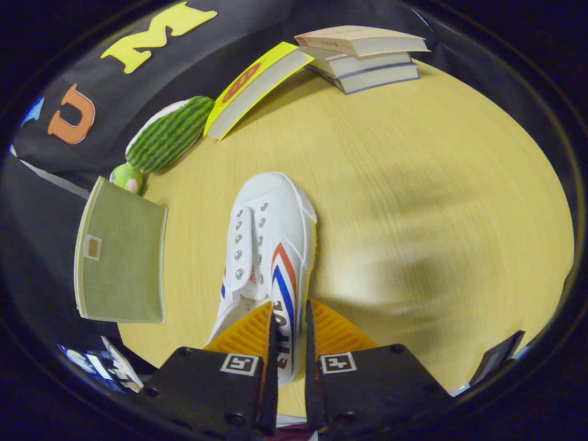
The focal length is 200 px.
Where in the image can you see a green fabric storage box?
[120, 254]

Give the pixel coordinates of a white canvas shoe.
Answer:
(267,245)

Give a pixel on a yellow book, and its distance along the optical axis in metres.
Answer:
(255, 85), 0.254 metres

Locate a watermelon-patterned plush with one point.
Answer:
[169, 132]

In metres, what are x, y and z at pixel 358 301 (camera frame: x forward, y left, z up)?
(0.159, -0.059, -0.084)

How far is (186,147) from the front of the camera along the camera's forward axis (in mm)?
412

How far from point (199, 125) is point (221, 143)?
113 mm

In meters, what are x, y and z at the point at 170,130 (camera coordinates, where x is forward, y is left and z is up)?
(0.338, 0.279, 0.237)

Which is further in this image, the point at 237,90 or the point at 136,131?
the point at 136,131

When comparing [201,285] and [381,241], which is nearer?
[381,241]

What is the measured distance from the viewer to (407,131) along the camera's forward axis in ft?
0.66

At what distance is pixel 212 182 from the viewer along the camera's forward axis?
12.30 inches

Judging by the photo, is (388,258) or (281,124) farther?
(281,124)

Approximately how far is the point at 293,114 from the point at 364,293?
0.34 meters

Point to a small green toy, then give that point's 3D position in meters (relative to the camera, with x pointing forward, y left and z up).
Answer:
[126,177], at (0.433, 0.524, 0.157)

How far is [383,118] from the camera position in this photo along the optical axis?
22.3cm

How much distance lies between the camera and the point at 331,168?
9.05 inches

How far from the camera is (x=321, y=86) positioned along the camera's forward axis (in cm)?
31.4

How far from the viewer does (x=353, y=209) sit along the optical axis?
200mm

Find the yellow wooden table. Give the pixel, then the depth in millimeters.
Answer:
[411,184], 182 millimeters

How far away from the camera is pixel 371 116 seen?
0.762 ft

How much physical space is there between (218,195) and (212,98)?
0.48 metres

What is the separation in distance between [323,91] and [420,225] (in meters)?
0.33
